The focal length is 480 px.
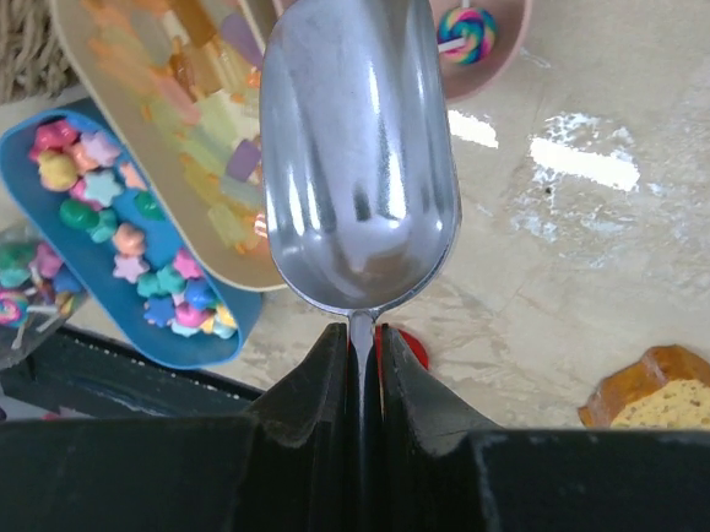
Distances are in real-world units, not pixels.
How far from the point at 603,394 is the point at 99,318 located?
0.405 metres

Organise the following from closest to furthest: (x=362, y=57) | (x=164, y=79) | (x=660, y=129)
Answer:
(x=362, y=57), (x=660, y=129), (x=164, y=79)

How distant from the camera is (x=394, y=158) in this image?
12.6 cm

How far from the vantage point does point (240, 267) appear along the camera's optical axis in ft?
1.004

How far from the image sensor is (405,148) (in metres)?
0.126

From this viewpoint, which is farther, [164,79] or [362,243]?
[164,79]

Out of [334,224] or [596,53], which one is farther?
[596,53]

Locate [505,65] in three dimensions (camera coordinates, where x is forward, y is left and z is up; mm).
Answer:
(195, -62, 82)

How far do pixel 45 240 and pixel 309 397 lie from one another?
0.312 meters

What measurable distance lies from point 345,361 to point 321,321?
25.1 cm

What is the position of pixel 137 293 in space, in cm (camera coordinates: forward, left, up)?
(36.7, 16.3, -2.1)

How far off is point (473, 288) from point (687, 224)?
0.403ft

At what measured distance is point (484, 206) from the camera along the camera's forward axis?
0.902ft

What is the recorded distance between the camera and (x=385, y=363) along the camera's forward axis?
0.110 meters

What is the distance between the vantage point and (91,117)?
263mm

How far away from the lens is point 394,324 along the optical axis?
1.123 ft

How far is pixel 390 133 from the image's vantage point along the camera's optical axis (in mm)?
126

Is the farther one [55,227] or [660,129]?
[55,227]

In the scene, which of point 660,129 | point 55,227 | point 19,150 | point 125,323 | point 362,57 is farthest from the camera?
point 125,323

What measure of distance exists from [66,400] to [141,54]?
0.398 m

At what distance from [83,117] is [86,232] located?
0.349ft

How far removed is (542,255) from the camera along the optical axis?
0.283m

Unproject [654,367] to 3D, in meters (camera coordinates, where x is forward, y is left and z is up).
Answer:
(0.295, -0.188, -0.064)
